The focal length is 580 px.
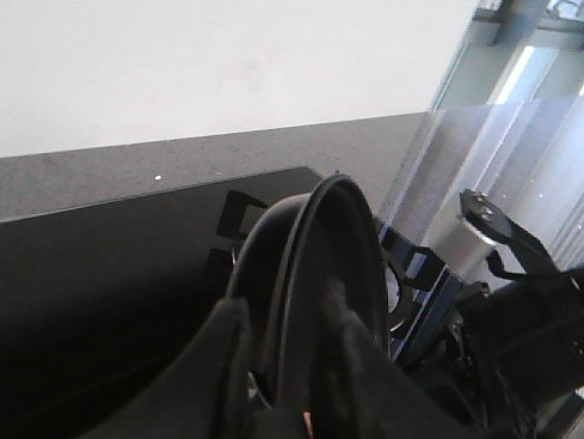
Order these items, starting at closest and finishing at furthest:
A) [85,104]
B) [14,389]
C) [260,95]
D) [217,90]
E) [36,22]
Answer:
[14,389] < [36,22] < [85,104] < [217,90] < [260,95]

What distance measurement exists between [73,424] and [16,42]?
33.8 cm

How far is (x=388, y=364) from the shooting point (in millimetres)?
91

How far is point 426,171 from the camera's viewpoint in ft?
2.997

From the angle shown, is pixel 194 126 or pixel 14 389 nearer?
pixel 14 389

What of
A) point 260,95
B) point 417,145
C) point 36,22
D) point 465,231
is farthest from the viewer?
point 417,145

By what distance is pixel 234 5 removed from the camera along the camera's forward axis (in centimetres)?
65.7

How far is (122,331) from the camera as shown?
0.430 meters

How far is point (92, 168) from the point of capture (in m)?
0.618

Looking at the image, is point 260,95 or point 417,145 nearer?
point 260,95

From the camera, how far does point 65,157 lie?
618 mm

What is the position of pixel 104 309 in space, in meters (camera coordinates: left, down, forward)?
(0.142, 0.068, 0.445)

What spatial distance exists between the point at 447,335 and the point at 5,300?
1.002ft

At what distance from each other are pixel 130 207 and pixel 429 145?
606 millimetres

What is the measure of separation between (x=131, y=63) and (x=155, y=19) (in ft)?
0.170

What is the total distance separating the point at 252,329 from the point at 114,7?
491 mm

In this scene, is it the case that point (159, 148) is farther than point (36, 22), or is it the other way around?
point (159, 148)

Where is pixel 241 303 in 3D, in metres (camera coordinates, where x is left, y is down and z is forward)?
(0.010, 0.017, 0.116)

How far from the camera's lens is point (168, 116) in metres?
0.693

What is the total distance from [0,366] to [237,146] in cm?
45.4

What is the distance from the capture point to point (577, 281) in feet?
0.975

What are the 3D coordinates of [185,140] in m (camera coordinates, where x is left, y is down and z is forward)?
(0.135, -0.100, 0.741)

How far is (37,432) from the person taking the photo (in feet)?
1.138
